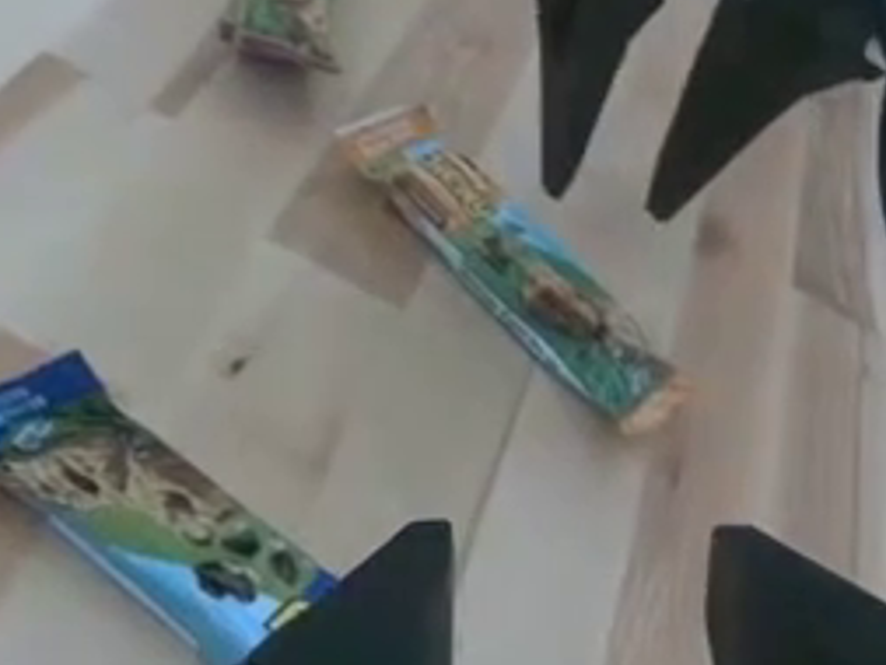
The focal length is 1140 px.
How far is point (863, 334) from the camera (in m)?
0.447
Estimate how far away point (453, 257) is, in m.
0.357
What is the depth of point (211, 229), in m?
0.334
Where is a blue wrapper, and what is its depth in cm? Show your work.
Pixel: (134, 505)
Endpoints: (90, 559), (180, 456)
Size in the image = √((180 − 90)² + (559 − 456)²) = 137 px
Physical size ≈ 3.0 cm
Distance = focal length × physical size / size in the image = 1140 × 3.0 / 137 = 25.0 cm
